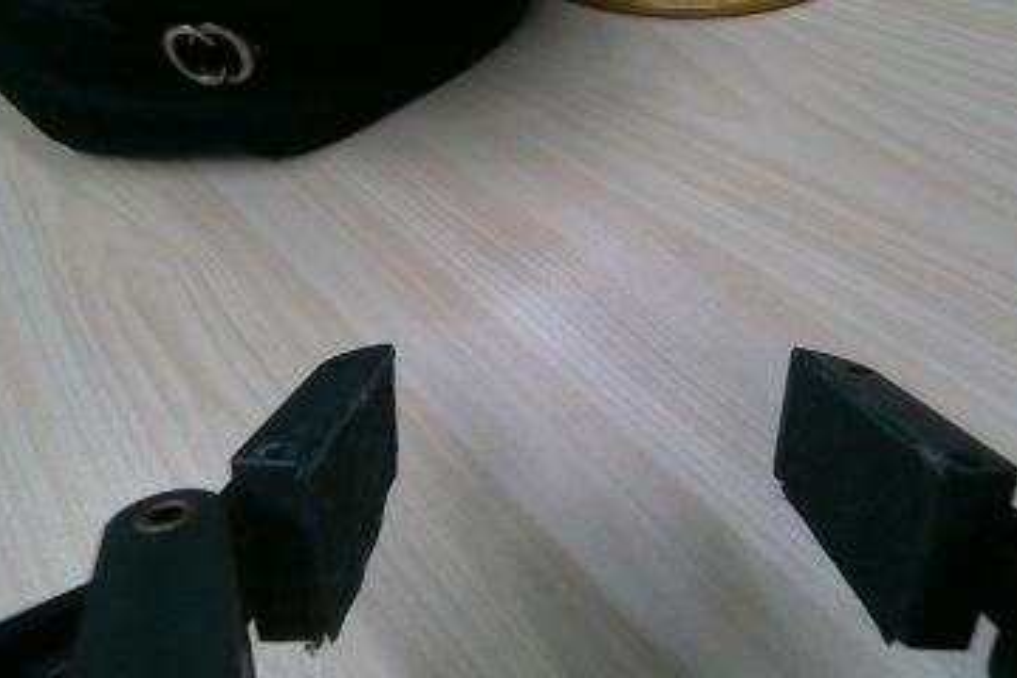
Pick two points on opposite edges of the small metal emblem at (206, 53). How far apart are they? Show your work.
Physical size ≈ 2.4 cm
Endpoints: (165, 53), (252, 53)
Size in the image = 252 - 165 = 87 px
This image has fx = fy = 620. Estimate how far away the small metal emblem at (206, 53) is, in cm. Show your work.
Depth = focal length · physical size / size in the image = 620 · 2.4 / 87 = 17.1 cm
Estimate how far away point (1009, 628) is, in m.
0.061
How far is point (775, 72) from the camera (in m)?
0.198
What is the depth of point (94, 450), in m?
0.148
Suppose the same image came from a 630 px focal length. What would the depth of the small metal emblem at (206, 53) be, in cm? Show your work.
Depth = focal length · physical size / size in the image = 630 · 2.4 / 87 = 17.4 cm
